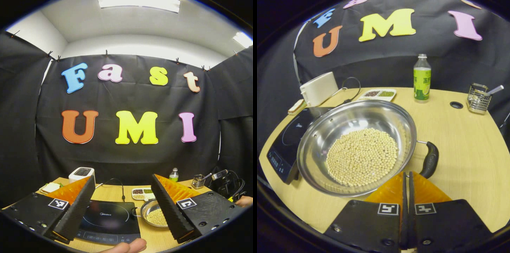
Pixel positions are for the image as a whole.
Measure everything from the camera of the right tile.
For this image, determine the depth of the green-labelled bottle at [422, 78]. about 34.0cm
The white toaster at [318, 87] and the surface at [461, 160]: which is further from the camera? the white toaster at [318, 87]
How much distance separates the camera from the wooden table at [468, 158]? about 18.9cm
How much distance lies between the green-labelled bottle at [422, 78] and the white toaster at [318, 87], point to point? about 53.4cm
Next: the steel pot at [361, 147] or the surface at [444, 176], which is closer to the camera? the surface at [444, 176]
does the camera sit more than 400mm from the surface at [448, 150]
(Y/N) N
